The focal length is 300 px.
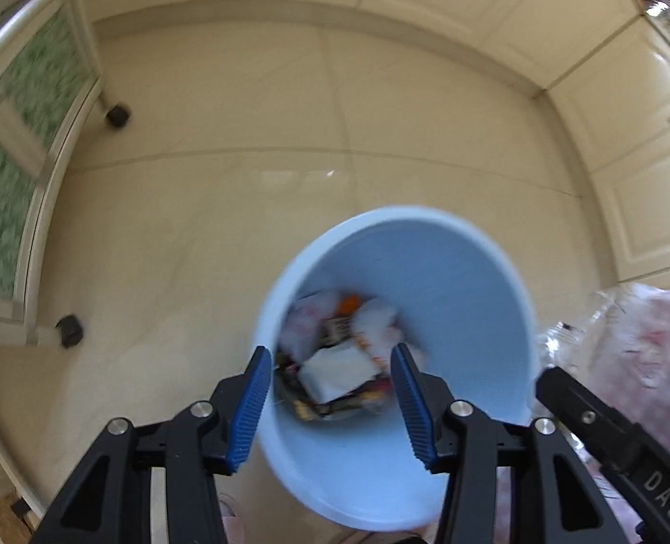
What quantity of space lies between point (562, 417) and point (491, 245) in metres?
0.16

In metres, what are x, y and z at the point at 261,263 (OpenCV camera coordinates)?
(-0.111, -0.013, 0.435)

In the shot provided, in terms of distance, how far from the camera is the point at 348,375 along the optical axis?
1.140 feet

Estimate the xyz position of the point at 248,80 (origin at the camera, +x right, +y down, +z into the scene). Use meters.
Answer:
(-0.178, -0.404, 0.504)

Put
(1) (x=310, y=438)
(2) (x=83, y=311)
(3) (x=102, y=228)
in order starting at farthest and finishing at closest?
(3) (x=102, y=228), (2) (x=83, y=311), (1) (x=310, y=438)

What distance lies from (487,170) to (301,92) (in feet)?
1.57

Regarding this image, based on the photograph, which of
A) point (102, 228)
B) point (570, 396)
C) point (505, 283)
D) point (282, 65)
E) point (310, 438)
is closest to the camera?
point (570, 396)

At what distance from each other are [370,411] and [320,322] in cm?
14.9

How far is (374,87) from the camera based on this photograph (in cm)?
59.2

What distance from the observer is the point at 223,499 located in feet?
1.09

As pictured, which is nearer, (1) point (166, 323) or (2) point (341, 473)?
(2) point (341, 473)

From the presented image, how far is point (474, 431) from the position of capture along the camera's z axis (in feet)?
0.21

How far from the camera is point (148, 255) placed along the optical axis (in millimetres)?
385

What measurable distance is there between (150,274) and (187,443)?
403 millimetres

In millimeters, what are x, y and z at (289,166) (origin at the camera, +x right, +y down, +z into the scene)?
(-78, -183, 484)

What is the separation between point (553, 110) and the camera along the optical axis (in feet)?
2.71

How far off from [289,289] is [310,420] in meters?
0.26

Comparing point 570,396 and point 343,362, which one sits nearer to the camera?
point 570,396

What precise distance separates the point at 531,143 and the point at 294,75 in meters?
0.79

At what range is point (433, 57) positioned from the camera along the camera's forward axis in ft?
2.34

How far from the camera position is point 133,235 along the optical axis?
38.4 cm

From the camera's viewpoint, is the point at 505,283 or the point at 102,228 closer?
the point at 505,283

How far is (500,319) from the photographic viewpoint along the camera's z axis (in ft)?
0.81
